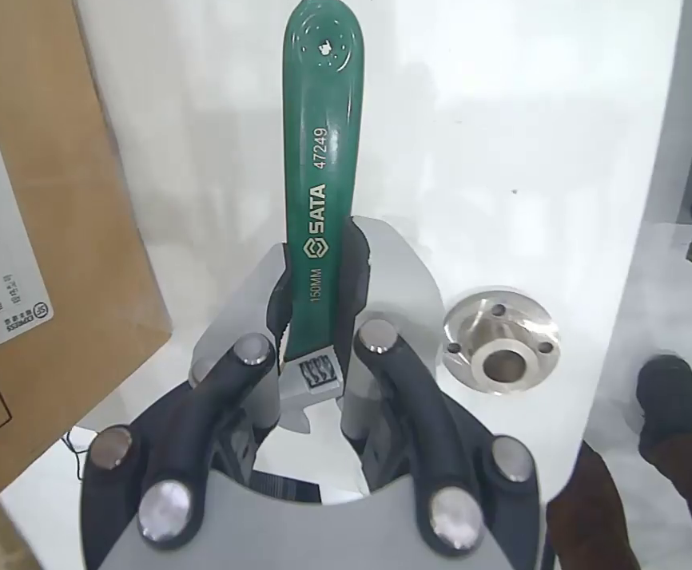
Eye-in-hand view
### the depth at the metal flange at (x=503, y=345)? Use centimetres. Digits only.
18.1

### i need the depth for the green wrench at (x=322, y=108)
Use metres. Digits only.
0.099

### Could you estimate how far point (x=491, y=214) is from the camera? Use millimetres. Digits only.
174

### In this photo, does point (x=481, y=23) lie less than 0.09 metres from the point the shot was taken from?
no

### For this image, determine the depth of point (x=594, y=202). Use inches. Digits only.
6.4

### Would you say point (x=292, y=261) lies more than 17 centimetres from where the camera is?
no

